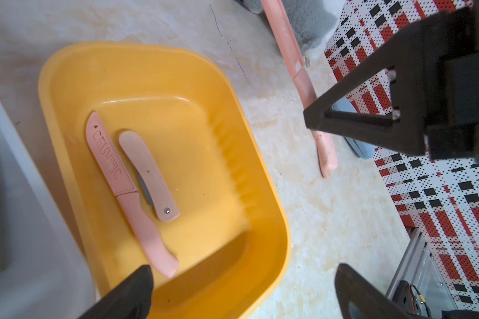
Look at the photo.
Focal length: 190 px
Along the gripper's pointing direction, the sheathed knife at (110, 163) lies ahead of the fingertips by 10.6 cm.
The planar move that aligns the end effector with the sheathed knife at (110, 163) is 13.0 cm to the left and 0.6 cm up.
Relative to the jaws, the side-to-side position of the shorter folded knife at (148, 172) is 9.9 cm to the left.
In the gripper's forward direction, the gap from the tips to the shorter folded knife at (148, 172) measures 11.5 cm.
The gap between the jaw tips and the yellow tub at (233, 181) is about 16.1 cm.
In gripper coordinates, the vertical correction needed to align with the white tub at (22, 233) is 2.0 cm down.
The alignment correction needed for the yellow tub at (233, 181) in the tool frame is 1.1 cm to the left and 4.2 cm down.
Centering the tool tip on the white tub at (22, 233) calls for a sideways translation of 16.8 cm to the left.
